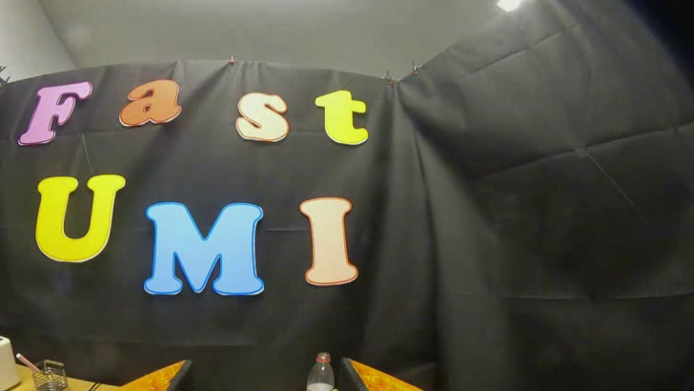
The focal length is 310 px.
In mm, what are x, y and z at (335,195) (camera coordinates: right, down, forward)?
(-40, -2, 1064)

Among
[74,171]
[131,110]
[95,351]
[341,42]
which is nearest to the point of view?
[95,351]

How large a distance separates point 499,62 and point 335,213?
0.870m

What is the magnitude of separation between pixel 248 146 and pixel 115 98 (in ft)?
2.032

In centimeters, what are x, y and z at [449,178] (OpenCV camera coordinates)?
(36.2, -7.3, 104.3)

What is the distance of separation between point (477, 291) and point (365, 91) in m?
1.069

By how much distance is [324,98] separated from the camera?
128.5 cm

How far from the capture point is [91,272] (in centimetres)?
66.3

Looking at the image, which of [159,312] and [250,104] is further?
[250,104]

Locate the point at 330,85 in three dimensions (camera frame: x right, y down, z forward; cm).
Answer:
(-5.1, -57.4, 133.9)

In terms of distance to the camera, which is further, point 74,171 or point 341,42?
point 341,42

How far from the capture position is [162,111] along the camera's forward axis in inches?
38.69

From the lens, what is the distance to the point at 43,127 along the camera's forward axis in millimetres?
734

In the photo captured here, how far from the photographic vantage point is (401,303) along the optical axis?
944 mm

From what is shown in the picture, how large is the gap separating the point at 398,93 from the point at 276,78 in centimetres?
57.3

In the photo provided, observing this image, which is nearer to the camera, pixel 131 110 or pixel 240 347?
pixel 240 347

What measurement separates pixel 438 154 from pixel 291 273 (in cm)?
72.1

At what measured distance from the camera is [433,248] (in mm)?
1014

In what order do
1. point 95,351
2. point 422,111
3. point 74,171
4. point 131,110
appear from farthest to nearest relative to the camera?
1. point 422,111
2. point 131,110
3. point 74,171
4. point 95,351

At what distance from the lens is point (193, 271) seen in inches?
30.72

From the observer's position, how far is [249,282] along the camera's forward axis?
0.831m

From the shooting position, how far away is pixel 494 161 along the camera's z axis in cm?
88.1

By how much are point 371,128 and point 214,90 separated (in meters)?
0.664
